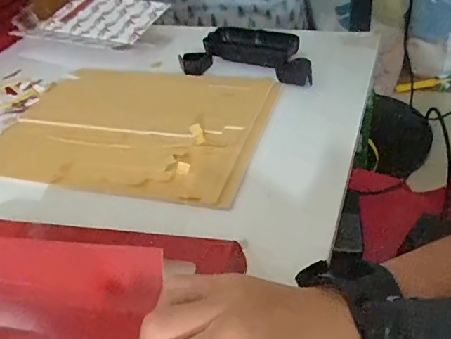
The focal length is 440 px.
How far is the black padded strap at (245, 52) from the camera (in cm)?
51.0
